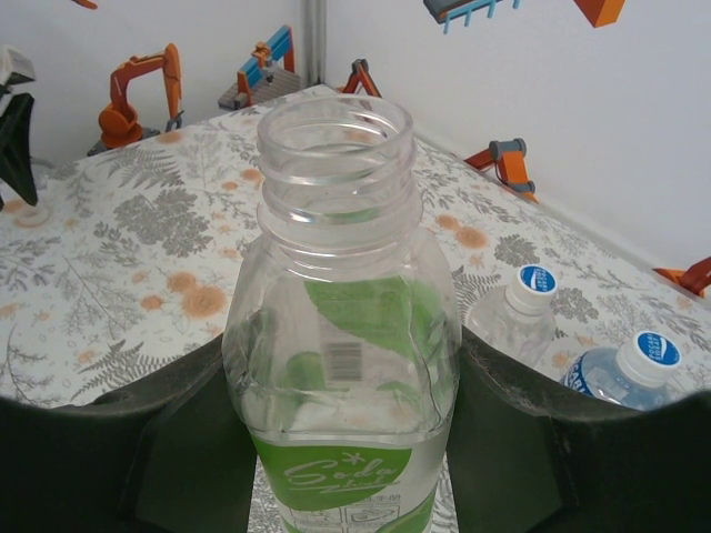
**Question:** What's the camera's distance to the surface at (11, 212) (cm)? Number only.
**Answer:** 56.4

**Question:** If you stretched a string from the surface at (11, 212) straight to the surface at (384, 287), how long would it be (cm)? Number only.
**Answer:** 66.0

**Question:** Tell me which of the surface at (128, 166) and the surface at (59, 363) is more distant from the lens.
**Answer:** surface at (128, 166)

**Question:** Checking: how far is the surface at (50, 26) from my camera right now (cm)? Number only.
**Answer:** 59.4

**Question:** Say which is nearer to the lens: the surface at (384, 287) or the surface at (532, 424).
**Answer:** surface at (532, 424)

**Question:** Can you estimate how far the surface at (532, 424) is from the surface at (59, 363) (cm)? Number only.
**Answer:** 47.9

